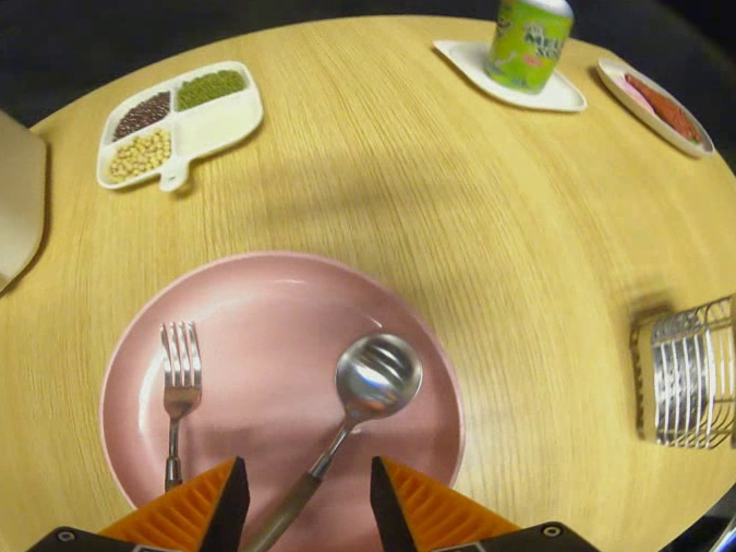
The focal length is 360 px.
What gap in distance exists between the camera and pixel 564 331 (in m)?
0.21

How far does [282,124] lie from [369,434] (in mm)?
274

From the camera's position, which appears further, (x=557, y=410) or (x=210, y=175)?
(x=210, y=175)

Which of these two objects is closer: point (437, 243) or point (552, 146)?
point (437, 243)

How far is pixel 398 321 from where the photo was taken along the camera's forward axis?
0.19 meters

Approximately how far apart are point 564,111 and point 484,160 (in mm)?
148

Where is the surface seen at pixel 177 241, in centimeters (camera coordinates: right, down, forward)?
(-13.9, -3.3, 23.6)

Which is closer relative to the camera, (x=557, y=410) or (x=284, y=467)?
(x=284, y=467)

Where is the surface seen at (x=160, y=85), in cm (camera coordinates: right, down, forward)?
(-21.0, -25.4, 29.2)

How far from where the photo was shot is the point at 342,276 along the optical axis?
0.20m

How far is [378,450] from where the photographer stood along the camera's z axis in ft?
0.58

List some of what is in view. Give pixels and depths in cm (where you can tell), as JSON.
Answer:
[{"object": "pink plate", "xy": [257, 296], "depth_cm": 20.7}, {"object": "wire cutlery holder", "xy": [704, 367]}, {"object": "spoon", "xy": [356, 405], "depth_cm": 18.2}, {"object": "fork", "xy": [180, 394], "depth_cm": 18.4}, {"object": "green can", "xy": [530, 28]}, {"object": "white tray", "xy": [563, 97], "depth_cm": 28.8}]

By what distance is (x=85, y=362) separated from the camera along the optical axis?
0.20m

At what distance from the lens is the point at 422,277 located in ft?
0.74

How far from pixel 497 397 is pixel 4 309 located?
44.3 centimetres

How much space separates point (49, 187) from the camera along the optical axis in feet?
0.88

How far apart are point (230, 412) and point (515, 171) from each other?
0.917ft

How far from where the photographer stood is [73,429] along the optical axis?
0.18 m
